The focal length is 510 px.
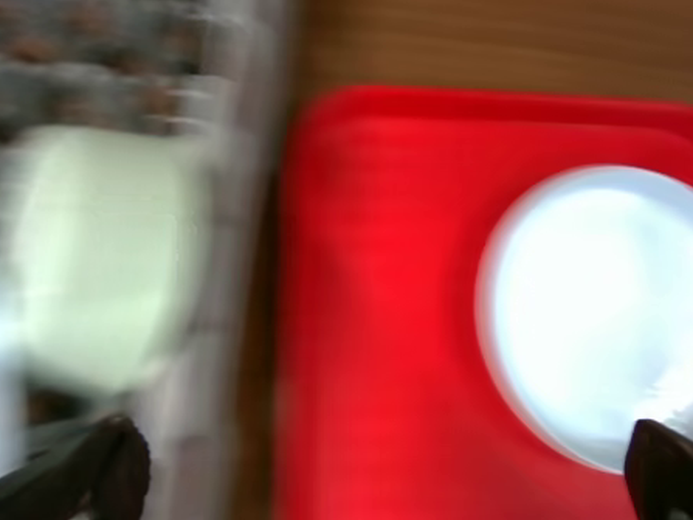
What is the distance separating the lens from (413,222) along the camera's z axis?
1.028 feet

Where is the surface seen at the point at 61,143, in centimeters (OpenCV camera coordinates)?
(-10.5, -4.3, 19.3)

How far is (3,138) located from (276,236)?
0.530ft

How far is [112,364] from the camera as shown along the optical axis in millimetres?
194

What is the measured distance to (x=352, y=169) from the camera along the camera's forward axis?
0.319m

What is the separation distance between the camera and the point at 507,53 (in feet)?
1.131

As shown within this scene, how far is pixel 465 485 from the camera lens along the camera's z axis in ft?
0.927

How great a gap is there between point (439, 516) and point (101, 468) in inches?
9.55

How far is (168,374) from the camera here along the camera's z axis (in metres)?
0.206

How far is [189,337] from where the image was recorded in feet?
0.754

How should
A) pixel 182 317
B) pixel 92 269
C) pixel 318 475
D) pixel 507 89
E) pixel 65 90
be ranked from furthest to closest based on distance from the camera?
pixel 507 89, pixel 65 90, pixel 318 475, pixel 182 317, pixel 92 269

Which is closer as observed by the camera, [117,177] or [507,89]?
[117,177]

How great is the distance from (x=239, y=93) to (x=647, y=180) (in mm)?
252

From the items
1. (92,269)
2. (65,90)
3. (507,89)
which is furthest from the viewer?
(507,89)

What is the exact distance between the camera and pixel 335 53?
340 millimetres

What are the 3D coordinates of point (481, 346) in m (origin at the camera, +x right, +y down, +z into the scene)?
(0.082, 0.053, 0.299)

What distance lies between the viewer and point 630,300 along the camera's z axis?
0.306m

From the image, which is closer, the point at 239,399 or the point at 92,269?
the point at 92,269

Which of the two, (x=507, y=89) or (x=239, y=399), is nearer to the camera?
(x=239, y=399)

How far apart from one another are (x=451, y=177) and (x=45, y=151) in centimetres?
22.0

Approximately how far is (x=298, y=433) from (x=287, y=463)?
0.054 ft

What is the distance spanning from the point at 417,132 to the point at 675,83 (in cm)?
19.6

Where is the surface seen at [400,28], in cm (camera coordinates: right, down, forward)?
(3.8, -15.9, 34.6)
